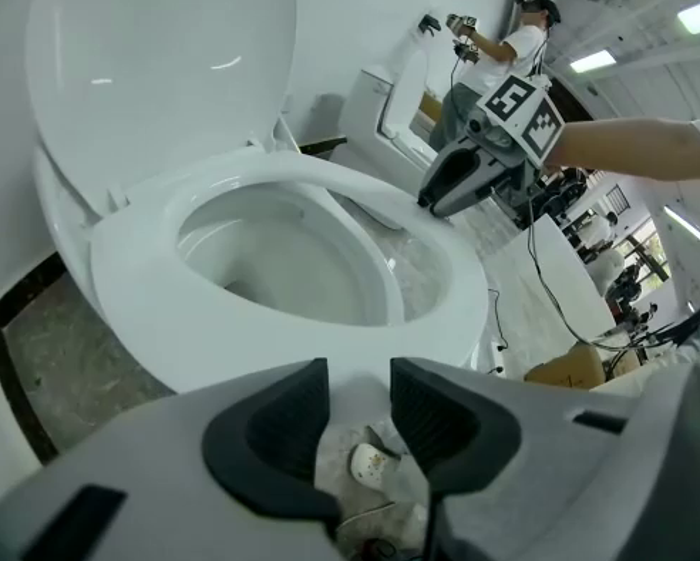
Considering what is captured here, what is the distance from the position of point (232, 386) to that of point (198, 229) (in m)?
0.334

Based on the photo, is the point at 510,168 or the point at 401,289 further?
the point at 401,289

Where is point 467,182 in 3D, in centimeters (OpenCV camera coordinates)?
(13.7, -11.2, 21.4)

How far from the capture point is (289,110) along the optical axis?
77.6cm

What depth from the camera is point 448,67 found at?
5.739ft

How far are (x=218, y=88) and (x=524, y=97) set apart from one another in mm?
395

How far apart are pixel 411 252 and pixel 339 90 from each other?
100.4 centimetres

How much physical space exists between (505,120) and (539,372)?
157.4 centimetres

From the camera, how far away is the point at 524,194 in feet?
0.681

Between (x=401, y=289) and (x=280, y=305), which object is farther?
(x=401, y=289)

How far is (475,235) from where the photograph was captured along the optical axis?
1981mm

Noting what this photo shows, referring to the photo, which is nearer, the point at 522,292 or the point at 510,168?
the point at 510,168

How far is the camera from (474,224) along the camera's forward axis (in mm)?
2141

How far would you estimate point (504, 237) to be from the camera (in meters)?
2.534

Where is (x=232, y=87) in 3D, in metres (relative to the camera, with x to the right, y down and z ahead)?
(-0.183, -0.283, 0.225)

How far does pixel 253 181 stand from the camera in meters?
0.302

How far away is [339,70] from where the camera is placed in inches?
30.08

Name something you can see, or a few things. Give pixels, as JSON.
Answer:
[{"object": "seat", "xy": [148, 281]}]
